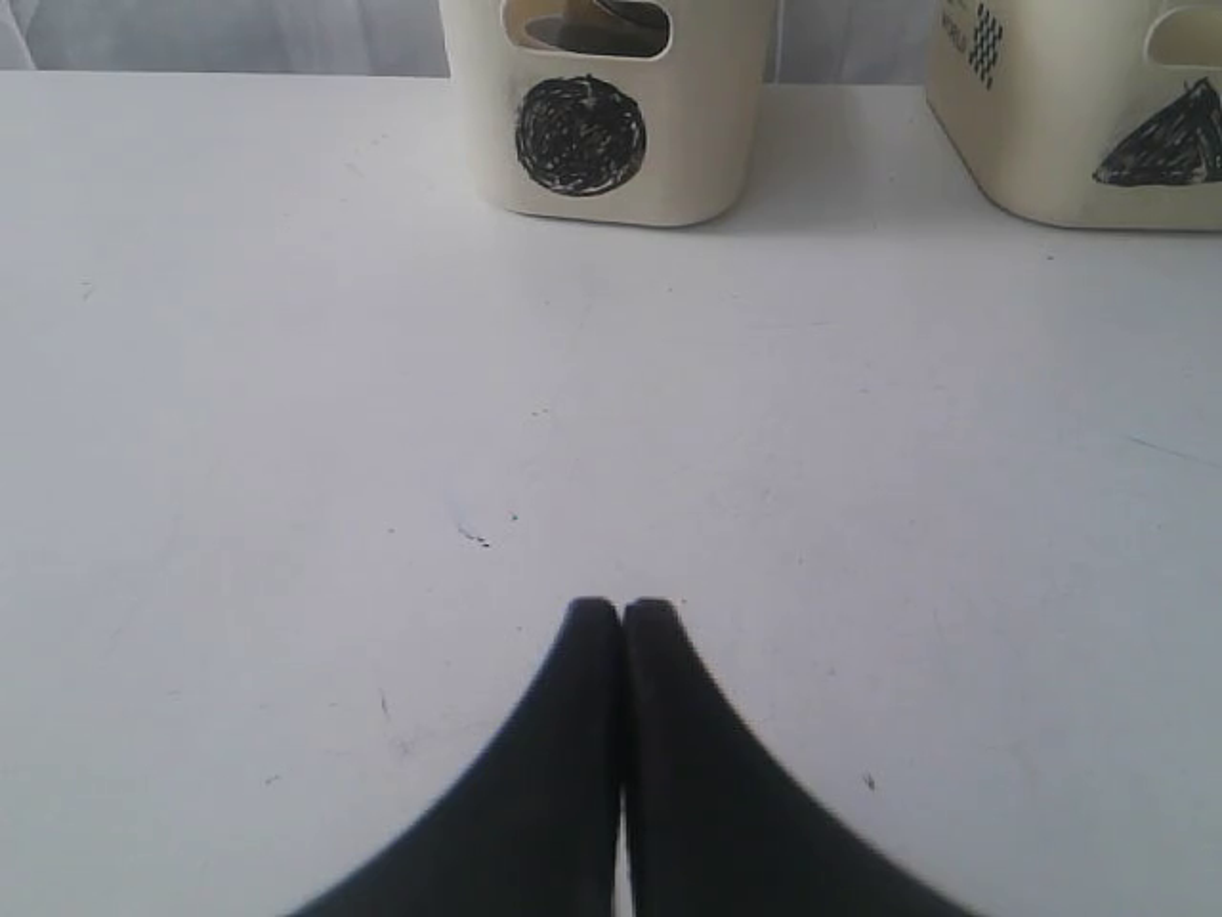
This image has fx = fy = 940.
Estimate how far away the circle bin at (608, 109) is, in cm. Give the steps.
Actual size ≈ 14.8 cm
Opposite edges: (463, 112), (755, 112)
Apparent size = 755 - 463 = 292 px
Distance from the camera = focal length × actual size / apparent size = 940 × 14.8 / 292 = 47.6 cm
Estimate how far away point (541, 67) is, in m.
0.440
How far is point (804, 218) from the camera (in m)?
0.521
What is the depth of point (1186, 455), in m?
0.374
